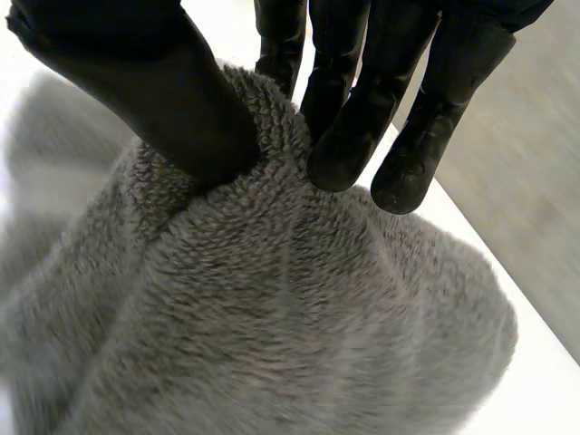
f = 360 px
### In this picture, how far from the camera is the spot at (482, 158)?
The spot at (482, 158) sits about 659 mm away.

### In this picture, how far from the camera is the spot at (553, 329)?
The spot at (553, 329) sits about 560 mm away.

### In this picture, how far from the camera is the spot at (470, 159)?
The spot at (470, 159) sits about 674 mm away.

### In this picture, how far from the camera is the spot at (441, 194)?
The spot at (441, 194) sits about 681 mm away.

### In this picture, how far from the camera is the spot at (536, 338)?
The spot at (536, 338) sits about 519 mm away.

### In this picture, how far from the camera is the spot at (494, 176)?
The spot at (494, 176) sits about 642 mm away.

